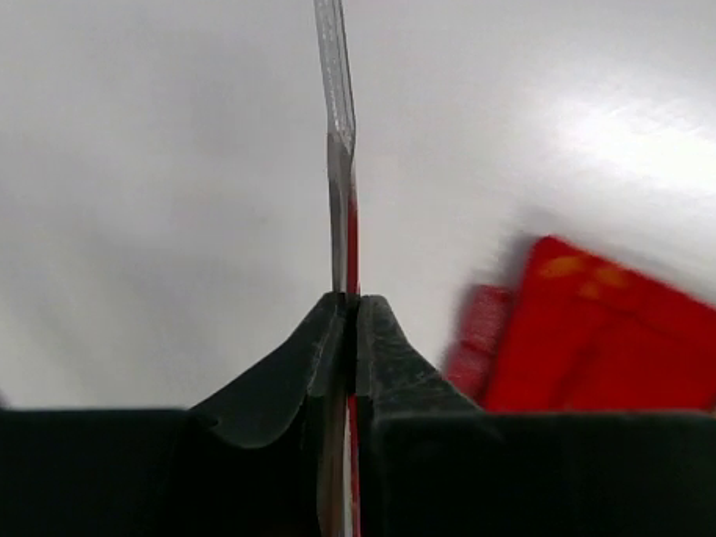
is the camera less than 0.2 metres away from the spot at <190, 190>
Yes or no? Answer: no
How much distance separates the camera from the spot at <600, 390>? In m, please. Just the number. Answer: 0.220
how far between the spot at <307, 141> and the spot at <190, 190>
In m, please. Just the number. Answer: 0.051
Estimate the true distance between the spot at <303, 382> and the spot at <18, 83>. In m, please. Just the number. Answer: 0.221
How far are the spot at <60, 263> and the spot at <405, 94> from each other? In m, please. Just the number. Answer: 0.155
